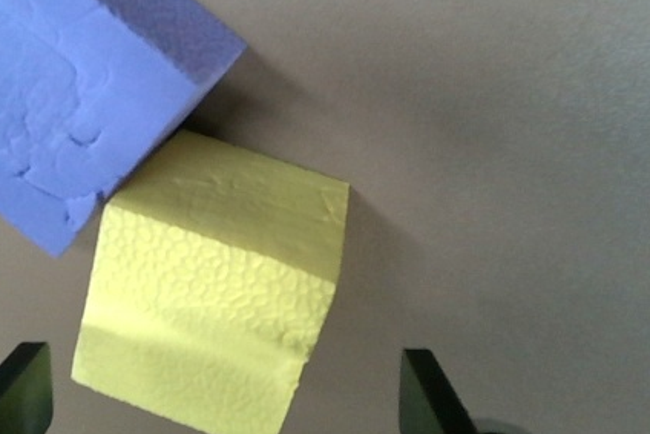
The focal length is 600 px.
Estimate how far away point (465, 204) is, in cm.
19.2
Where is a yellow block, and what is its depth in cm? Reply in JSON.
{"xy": [216, 269], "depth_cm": 14.3}
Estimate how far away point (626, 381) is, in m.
0.20
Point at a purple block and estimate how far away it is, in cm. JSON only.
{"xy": [63, 55], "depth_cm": 13.4}
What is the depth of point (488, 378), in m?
0.21
